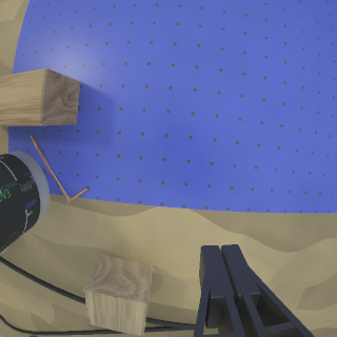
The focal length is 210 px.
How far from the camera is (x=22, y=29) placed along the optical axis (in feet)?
0.426

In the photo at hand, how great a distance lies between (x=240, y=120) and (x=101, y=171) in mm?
108

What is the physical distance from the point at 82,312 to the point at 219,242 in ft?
0.597

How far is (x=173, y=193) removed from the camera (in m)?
0.152

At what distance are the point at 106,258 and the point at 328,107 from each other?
0.745 feet

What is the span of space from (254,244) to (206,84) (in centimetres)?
13.4

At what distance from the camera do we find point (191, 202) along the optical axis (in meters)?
0.153

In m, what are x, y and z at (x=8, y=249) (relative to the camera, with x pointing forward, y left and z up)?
(0.178, 0.185, -0.090)

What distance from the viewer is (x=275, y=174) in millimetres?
145

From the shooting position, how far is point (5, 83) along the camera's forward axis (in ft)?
0.314

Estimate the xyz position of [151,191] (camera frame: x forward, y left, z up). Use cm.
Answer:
(15.3, 1.3, -1.7)

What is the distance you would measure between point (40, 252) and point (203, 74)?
0.220m

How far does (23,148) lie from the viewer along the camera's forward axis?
152 millimetres

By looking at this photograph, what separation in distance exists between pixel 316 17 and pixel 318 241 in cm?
21.0

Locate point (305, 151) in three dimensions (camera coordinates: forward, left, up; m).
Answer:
(0.140, -0.109, 0.015)

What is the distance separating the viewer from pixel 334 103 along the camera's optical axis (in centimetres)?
13.0

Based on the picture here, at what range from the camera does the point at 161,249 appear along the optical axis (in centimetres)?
16.3

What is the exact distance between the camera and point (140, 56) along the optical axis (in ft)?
0.438
